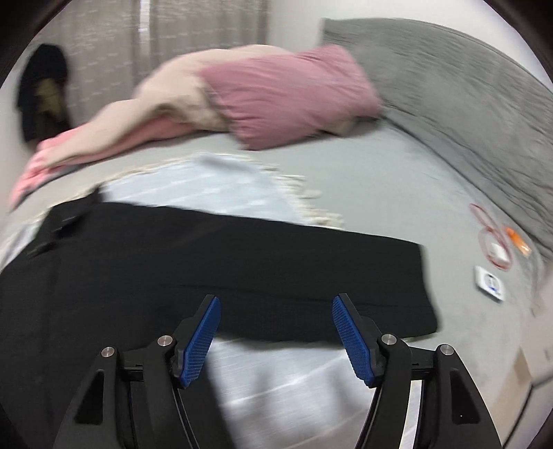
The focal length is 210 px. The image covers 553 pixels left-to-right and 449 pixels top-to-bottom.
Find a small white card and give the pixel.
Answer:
(489,283)

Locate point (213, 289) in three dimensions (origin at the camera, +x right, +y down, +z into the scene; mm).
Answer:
(-76, 56, 240)

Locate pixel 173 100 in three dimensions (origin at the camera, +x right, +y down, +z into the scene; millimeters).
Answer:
(-314, -427, 480)

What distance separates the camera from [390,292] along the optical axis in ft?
0.89

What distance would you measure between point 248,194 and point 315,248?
17.3 centimetres

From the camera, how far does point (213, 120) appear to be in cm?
57.5

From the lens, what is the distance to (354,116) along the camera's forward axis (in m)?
0.61

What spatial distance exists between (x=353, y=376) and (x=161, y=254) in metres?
0.29

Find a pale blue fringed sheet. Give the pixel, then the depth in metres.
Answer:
[214,187], 0.415 metres

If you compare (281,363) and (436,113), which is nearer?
(281,363)

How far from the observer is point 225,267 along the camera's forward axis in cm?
26.2

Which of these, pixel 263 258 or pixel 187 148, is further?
pixel 187 148

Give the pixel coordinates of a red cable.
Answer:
(491, 238)

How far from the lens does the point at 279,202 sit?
38.9 cm

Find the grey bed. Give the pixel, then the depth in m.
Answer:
(363,180), 0.484 m

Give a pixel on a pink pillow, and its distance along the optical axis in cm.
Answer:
(287, 93), 49.8 cm

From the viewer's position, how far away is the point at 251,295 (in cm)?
24.5

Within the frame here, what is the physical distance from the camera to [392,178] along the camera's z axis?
20.43 inches

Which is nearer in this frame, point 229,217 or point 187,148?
point 229,217

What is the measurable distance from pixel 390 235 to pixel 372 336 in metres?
0.34

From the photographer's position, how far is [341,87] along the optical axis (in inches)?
21.89

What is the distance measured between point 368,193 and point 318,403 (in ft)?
1.39
